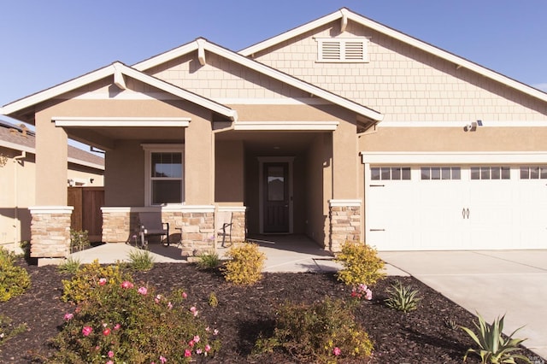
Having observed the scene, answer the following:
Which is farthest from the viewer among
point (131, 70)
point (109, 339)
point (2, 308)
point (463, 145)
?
point (463, 145)

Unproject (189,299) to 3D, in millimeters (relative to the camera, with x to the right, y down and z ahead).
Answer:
(-1180, 1647, 5312)

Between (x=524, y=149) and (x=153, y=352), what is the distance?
33.6 feet

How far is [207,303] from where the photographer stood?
5.17m

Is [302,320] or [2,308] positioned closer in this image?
[302,320]

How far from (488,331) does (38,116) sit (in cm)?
823

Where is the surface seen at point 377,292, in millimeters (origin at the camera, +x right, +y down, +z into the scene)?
(1544, 1646, 5637)

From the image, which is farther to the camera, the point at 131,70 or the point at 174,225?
the point at 174,225

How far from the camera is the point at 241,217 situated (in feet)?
35.0

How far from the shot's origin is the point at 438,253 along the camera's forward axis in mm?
9266

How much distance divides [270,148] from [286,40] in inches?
132

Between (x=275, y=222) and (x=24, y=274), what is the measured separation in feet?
28.3

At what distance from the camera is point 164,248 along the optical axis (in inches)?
374

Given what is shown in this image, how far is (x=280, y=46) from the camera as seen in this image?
10.5 m

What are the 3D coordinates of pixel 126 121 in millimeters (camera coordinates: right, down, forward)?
(-2975, -1216, 7648)

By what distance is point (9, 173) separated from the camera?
431 inches

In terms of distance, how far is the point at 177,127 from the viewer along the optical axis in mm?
8000

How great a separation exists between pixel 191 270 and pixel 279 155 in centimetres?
741

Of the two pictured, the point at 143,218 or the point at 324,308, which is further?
the point at 143,218

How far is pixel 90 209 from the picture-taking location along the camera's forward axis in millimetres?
11734

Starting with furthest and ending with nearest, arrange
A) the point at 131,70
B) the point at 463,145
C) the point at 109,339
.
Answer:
the point at 463,145 > the point at 131,70 > the point at 109,339

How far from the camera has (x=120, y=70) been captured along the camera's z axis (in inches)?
292

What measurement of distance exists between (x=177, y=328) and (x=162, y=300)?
40 cm
